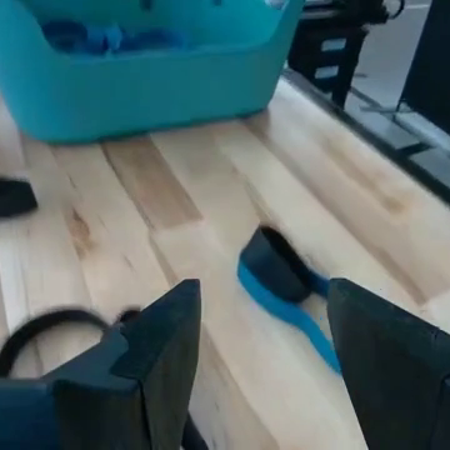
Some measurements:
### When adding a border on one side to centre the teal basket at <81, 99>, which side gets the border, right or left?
left

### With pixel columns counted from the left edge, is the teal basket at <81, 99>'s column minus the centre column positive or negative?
negative

